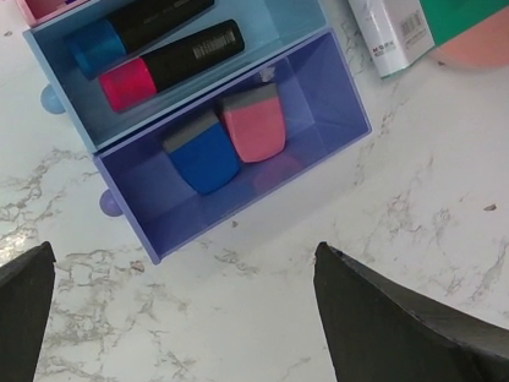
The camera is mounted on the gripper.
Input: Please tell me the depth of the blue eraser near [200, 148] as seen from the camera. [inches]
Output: From the viewpoint of this photo, the blue eraser near [200, 148] is 13.2 inches away.
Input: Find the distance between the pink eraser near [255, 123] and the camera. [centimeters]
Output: The distance between the lens and the pink eraser near [255, 123] is 34.3 centimeters.
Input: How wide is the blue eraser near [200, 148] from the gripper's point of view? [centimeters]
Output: Width-wise, the blue eraser near [200, 148] comes in at 4.3 centimeters.
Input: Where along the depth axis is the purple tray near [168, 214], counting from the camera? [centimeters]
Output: Measured from the camera, the purple tray near [168, 214] is 35.3 centimeters away.
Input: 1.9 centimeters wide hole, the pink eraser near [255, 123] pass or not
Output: nope
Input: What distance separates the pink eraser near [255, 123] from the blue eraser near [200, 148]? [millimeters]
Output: The direct distance between the pink eraser near [255, 123] and the blue eraser near [200, 148] works out to 44 millimeters.
